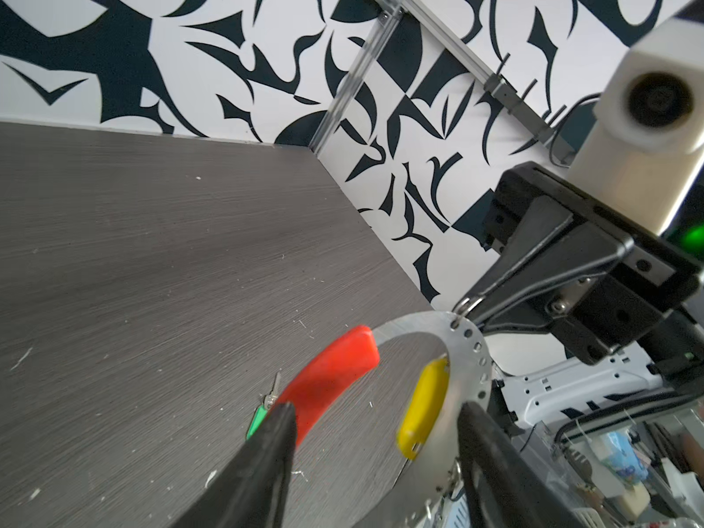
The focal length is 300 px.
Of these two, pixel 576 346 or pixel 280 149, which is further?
pixel 280 149

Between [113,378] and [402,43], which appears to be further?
[402,43]

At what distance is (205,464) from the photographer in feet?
1.129

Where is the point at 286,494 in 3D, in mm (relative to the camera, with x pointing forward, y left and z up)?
(91, 19, -63)

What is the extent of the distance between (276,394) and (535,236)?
0.394 meters

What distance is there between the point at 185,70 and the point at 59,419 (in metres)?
0.545

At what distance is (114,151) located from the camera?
20.28 inches

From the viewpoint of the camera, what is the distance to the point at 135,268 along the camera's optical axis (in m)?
0.425

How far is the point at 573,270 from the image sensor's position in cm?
12.5

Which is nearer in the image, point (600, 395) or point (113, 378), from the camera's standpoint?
point (113, 378)

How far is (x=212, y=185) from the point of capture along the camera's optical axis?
1.954 feet

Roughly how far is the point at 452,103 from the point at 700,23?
27.73 inches

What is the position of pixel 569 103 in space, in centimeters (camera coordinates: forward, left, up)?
(57.0, -45.5, 31.4)

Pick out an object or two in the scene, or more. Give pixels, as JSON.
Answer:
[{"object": "key tag", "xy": [256, 421]}]

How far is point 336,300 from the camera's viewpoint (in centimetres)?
60.2

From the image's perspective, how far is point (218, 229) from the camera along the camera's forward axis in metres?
0.542

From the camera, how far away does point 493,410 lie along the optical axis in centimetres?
44.9

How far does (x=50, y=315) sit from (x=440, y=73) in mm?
820
